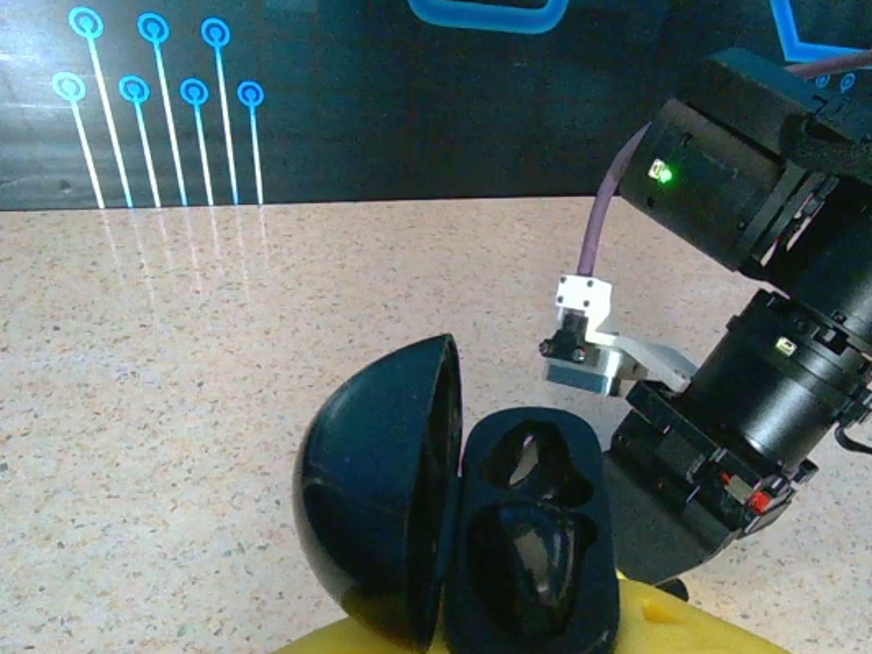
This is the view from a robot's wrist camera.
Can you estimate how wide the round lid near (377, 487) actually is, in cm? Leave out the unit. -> 1.8
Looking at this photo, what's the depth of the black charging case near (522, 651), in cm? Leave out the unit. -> 6.6
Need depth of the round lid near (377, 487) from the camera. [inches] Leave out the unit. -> 2.6
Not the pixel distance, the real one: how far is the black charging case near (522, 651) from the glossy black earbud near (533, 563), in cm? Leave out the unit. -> 0.9
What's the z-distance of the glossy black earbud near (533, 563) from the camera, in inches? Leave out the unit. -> 2.6
